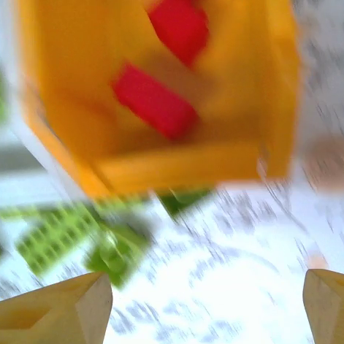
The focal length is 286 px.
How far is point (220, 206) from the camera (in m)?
0.20
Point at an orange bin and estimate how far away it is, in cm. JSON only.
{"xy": [188, 168], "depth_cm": 15.7}
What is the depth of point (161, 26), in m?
0.17
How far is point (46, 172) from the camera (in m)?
0.17
